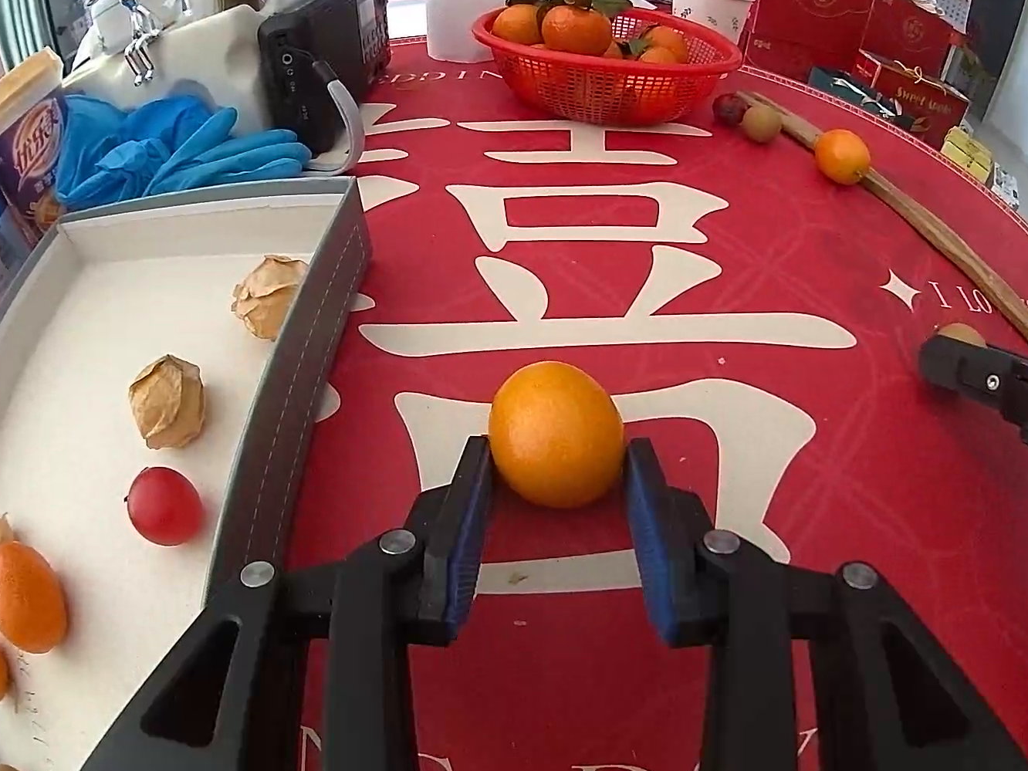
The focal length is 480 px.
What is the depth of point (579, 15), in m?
0.221
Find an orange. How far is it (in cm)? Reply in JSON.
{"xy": [553, 425], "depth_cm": 10.3}
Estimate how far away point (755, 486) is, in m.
0.127
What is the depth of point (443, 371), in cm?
14.9
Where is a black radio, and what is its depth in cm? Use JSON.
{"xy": [339, 28], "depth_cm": 21.2}
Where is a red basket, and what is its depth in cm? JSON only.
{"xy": [596, 90], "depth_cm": 22.9}
